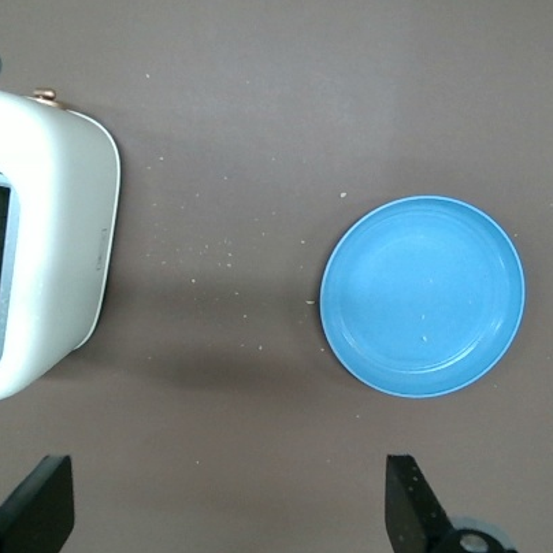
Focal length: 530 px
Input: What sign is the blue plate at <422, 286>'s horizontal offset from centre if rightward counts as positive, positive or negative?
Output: positive
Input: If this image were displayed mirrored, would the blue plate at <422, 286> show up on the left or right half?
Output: left
